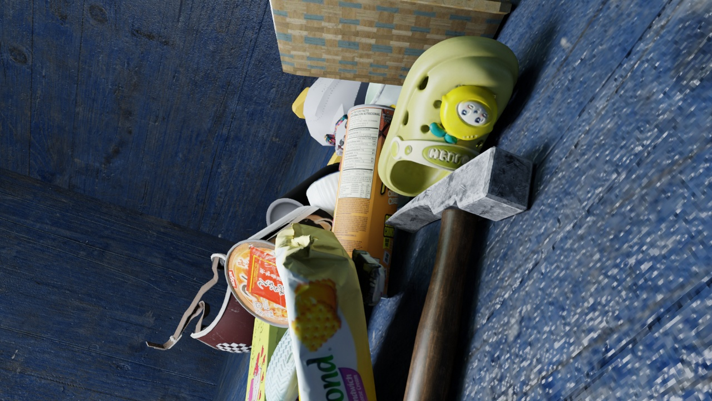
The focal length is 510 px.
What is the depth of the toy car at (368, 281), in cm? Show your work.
Edge pixels: (360, 250), (375, 305)
Real size across the line of sight ≈ 5.7 cm
Size in the image = sqrt((375 - 360)^2 + (305 - 250)^2) = 57 px
Depth = focal length * real size / size in the image = 510 * 5.7 / 57 = 51.0 cm
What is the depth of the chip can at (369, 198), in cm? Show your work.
Edge pixels: (359, 105), (385, 292)
Real size across the line of sight ≈ 22.2 cm
Size in the image = sqrt((385 - 359)^2 + (292 - 105)^2) = 189 px
Depth = focal length * real size / size in the image = 510 * 22.2 / 189 = 59.9 cm
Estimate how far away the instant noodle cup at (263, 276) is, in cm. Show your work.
Edge pixels: (309, 206), (259, 318)
Real size across the line of sight ≈ 15.5 cm
Size in the image = sqrt((309 - 259)^2 + (318 - 206)^2) = 123 px
Depth = focal length * real size / size in the image = 510 * 15.5 / 123 = 64.3 cm
